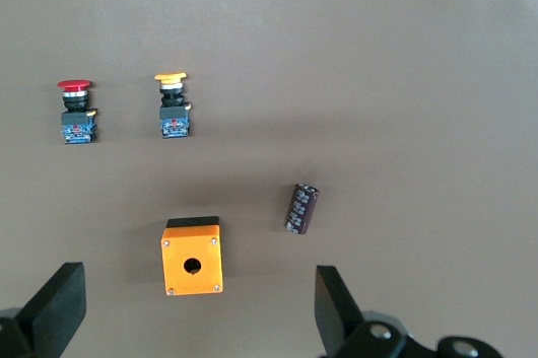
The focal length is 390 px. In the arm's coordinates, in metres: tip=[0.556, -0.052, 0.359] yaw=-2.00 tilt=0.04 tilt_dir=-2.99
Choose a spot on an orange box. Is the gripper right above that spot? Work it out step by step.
Orange box: at (192, 265)
Going straight down, the gripper lands at: (213, 138)
Gap right in the picture ≈ -0.030 m
Gap up in the picture ≈ -0.160 m
Picture right, in the arm's axes = (cos(yaw), sin(yaw)) = (cos(-2.00), sin(-2.00)) = (-0.416, -0.909)
Picture up, in the arm's axes = (-sin(yaw), cos(yaw)) = (0.909, -0.416)
Move = gap right × picture right + gap up × picture up = -0.030 × (-0.416, -0.909) + (-0.160) × (0.909, -0.416) = (-0.133, 0.094) m
New position = tip + move = (0.556, -0.052) + (-0.133, 0.094) = (0.423, 0.042) m
Length of the move = √((-0.133)² + 0.094²) = 0.163 m
Lined up (within 0.02 m)? 0.163 ≥ 0.02, so no
